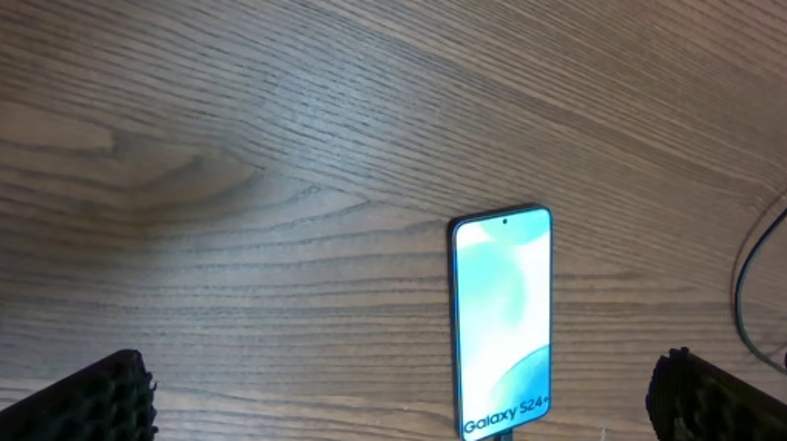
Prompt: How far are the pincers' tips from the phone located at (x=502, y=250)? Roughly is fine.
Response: Around 23 cm

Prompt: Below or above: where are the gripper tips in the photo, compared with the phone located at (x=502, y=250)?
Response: Below

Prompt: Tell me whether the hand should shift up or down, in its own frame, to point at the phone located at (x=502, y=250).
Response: Down

